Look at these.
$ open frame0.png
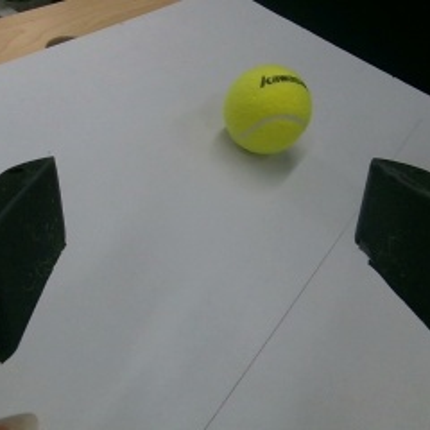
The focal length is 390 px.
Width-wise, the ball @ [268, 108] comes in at 6.4 cm.
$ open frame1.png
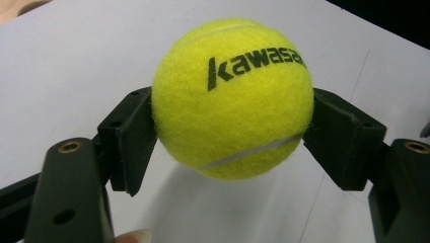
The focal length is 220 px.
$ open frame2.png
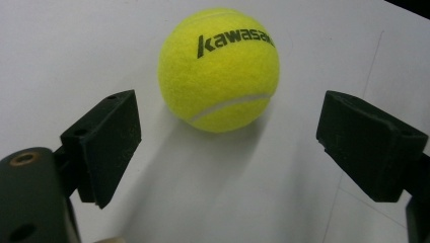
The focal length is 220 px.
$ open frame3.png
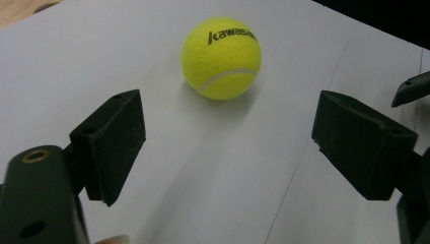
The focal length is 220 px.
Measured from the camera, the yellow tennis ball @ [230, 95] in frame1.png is 7.2 cm away.
